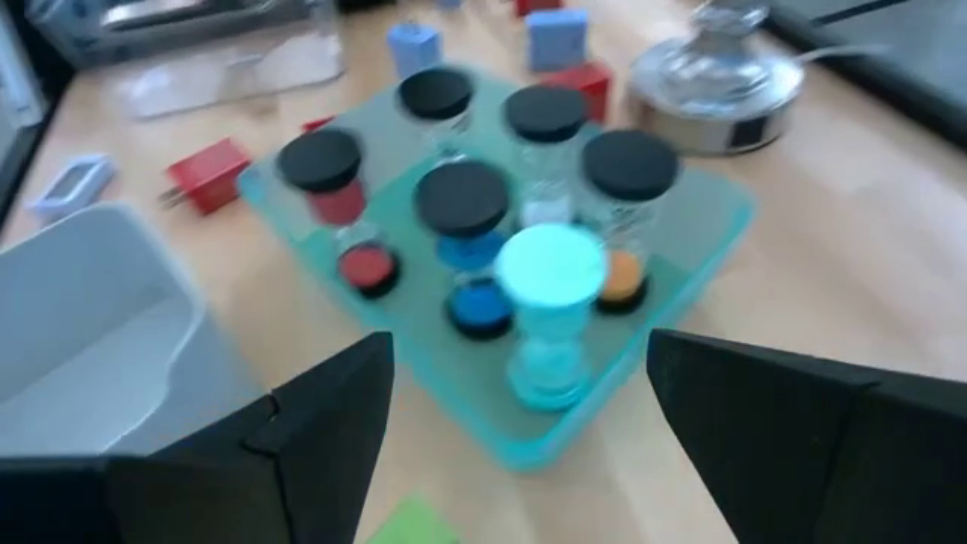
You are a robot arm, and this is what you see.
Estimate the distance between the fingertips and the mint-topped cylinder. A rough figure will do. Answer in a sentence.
Measured at the fingertips, my distance to the mint-topped cylinder is 8 cm.
